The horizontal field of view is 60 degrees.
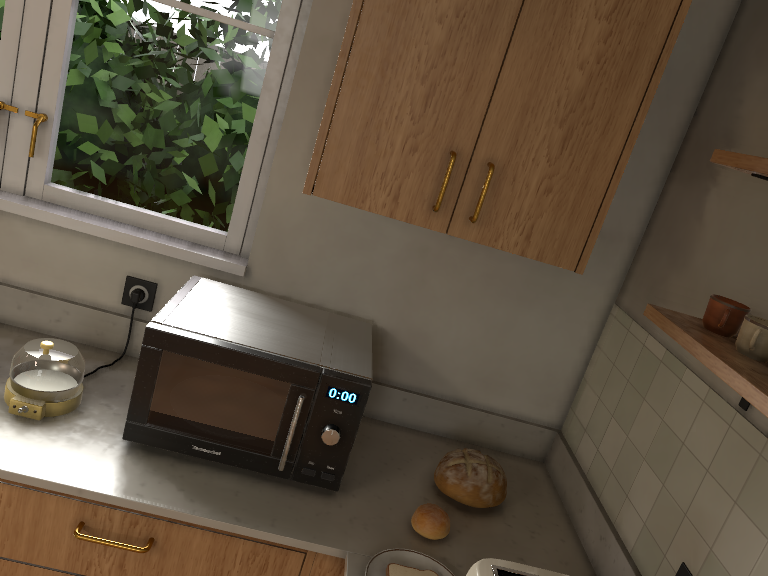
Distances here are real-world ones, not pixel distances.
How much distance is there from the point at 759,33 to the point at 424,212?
0.87 m

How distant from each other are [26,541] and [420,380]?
1.03 m

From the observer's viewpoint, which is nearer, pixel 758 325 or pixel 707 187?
pixel 758 325

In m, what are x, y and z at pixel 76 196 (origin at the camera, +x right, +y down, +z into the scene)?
(-0.822, -0.245, 1.768)

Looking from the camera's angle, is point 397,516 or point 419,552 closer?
point 419,552

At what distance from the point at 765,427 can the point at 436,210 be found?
2.366ft

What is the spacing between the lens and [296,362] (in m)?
1.42

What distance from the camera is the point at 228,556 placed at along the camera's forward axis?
53.21 inches

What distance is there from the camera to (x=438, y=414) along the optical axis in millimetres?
1902

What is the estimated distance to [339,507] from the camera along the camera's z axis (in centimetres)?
146.5

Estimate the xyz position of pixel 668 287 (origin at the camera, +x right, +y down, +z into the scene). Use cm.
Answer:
(68.1, -0.1, 158.2)

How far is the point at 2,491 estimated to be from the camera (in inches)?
51.00

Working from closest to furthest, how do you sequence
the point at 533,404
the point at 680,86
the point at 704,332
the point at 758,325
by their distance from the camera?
the point at 758,325 < the point at 704,332 < the point at 680,86 < the point at 533,404

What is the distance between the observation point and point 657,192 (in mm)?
1748

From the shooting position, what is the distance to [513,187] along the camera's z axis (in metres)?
1.41

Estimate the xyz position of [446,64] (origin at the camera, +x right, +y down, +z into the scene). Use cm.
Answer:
(12.6, -44.9, 132.9)

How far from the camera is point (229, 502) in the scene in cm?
137.1

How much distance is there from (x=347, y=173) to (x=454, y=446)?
2.954 ft

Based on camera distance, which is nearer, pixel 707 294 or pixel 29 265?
pixel 707 294

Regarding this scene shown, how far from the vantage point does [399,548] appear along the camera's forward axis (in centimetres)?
139.3

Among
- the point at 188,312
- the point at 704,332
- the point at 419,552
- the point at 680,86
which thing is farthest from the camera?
the point at 680,86

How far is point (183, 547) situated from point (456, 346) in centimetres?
88.1

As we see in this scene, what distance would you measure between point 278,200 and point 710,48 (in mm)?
1152
